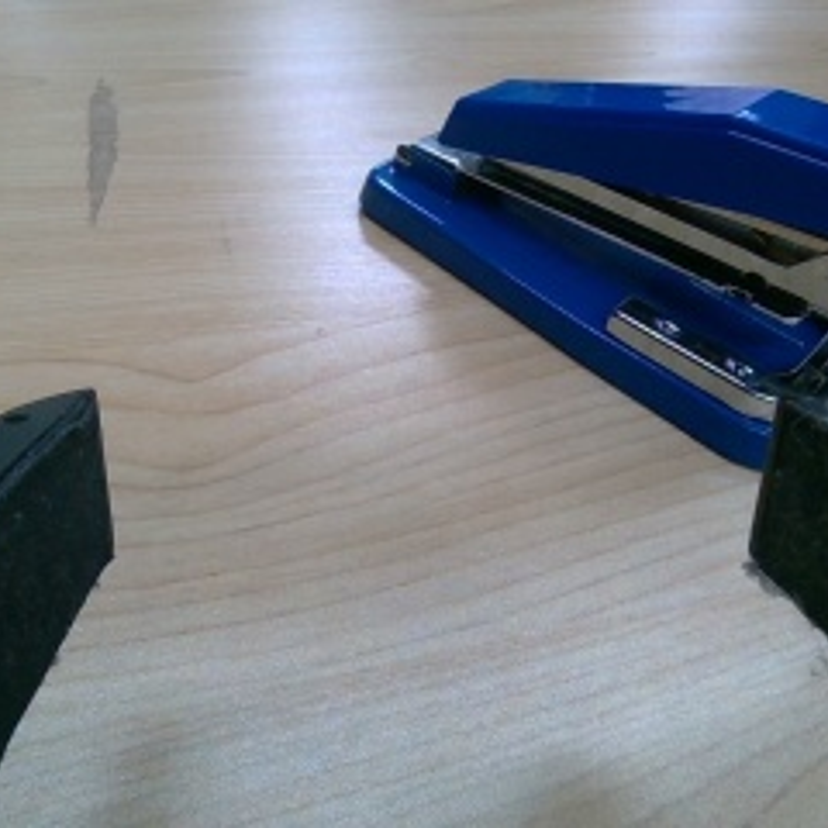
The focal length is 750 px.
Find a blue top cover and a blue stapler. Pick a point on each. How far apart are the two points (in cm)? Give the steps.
Blue top cover: at (764, 153), depth ≈ 14.4 cm
Blue stapler: at (688, 222), depth ≈ 16.9 cm
Difference across the image ≈ 0.8 cm
Depth difference = 16.9 − 14.4 = 2.5 cm
Straight-line distance = √(difference across the image² + depth difference²) = √(0.8² + 2.5²) = 2.6 cm
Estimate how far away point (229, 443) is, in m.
0.15
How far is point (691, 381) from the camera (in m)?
0.16
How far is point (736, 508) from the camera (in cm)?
15.2
